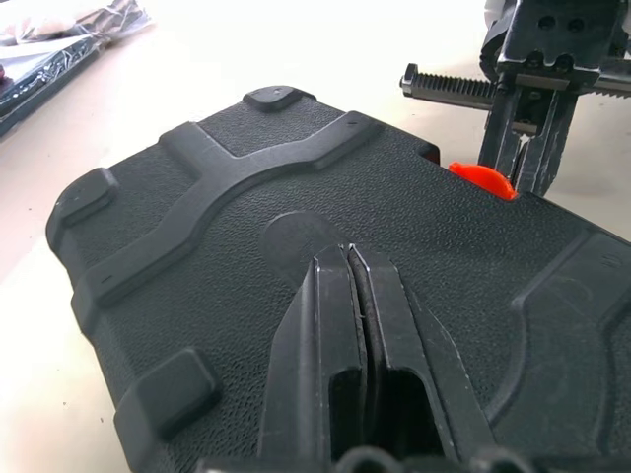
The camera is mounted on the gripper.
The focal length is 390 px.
Prompt: Find which of the spot at (577, 51) and the spot at (525, 307) lies farther from the camera.
1) the spot at (577, 51) 2) the spot at (525, 307)
Response: 1) the spot at (577, 51)

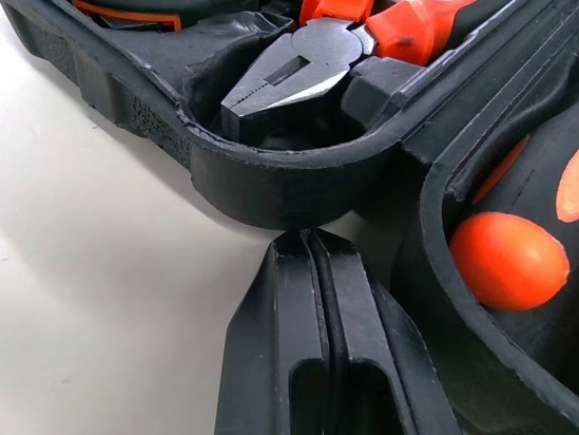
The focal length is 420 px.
Prompt: Find which of the spot at (133, 110) and the spot at (339, 324) lies farther from the camera.
1) the spot at (133, 110) 2) the spot at (339, 324)
Response: 1) the spot at (133, 110)

